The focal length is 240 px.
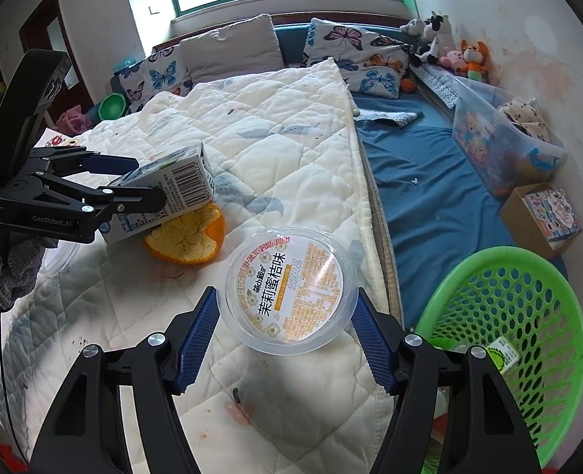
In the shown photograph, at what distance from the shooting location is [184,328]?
8.1cm

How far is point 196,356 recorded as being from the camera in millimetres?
80

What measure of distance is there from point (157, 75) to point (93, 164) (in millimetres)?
1523

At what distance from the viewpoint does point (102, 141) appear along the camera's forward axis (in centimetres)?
35.4

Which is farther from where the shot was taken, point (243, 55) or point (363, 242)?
point (243, 55)

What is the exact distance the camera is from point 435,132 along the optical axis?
765mm

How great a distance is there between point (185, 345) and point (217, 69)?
150.2 centimetres

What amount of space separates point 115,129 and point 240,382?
1.731 ft

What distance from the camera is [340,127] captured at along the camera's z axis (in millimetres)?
253

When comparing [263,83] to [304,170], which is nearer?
[304,170]

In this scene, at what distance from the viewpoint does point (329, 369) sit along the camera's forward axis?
11.7cm

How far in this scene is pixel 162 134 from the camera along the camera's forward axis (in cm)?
30.6

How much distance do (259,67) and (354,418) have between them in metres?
1.462

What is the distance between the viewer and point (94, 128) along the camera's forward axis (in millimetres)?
424

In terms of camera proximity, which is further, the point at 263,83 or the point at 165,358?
the point at 263,83

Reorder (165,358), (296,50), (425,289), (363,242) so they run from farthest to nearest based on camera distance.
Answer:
(296,50) → (425,289) → (363,242) → (165,358)

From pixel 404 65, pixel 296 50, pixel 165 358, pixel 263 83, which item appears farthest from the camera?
pixel 296 50

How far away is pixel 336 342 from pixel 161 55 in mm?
1745

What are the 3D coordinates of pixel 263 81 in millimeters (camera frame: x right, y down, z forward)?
(-47, -264, 350)

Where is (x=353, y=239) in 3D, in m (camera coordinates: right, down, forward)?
(0.043, 0.002, 0.164)

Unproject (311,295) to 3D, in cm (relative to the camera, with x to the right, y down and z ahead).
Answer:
(1.0, 2.8, 11.3)

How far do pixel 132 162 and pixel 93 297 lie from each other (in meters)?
0.133

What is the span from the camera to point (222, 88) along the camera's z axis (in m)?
0.360
